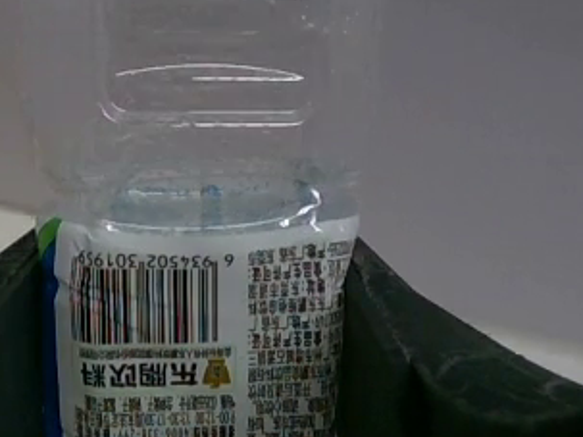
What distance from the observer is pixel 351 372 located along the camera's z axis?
9.4 cm

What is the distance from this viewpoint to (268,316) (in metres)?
0.12

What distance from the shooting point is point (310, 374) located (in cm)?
12.4

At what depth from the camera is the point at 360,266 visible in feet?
0.39

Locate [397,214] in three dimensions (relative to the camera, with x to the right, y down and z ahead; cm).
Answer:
(7.7, -0.4, 57.0)

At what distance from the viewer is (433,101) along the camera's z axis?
17.97 inches

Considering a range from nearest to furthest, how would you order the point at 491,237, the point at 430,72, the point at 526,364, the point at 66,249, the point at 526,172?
1. the point at 526,364
2. the point at 66,249
3. the point at 430,72
4. the point at 526,172
5. the point at 491,237

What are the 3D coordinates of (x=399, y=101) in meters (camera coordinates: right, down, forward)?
(0.064, -0.071, 0.457)

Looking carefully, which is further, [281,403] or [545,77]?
[545,77]

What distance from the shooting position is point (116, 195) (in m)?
0.12

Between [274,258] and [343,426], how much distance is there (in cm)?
2.9

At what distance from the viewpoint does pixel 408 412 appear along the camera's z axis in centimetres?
6.5

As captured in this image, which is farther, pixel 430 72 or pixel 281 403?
pixel 430 72

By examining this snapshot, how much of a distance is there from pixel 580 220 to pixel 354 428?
52.4 centimetres

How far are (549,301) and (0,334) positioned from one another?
0.66 metres

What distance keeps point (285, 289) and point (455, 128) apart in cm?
38.0

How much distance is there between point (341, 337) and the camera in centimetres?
10.1

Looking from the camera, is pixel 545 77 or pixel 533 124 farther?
pixel 533 124

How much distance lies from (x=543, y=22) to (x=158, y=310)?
0.34 meters

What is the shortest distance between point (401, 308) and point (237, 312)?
28mm

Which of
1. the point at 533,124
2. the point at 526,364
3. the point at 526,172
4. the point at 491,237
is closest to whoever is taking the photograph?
the point at 526,364

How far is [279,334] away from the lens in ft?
0.40

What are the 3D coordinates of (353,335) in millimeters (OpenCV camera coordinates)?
(7, 14, 92)
